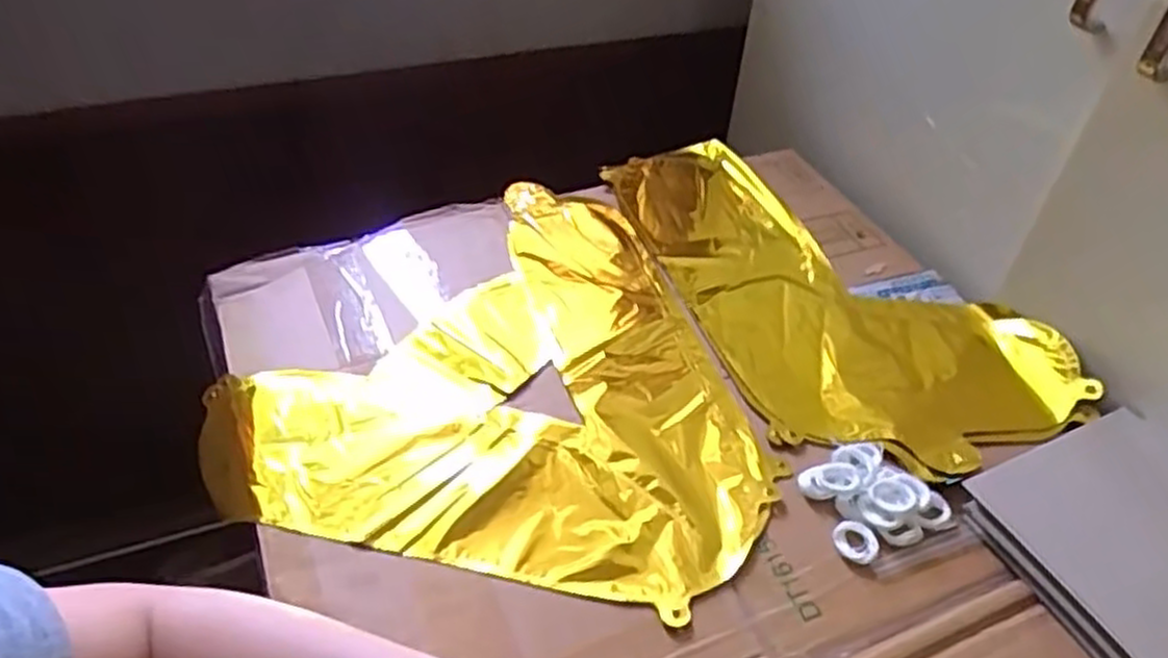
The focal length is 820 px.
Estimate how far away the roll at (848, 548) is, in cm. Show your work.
Edges: (832, 542), (879, 542)
Actual span ~ 2.8 cm
Span in pixels = 879 - 832 = 47 px
Depth = focal length * actual span / span in pixels = 820 * 2.8 / 47 = 48.9 cm
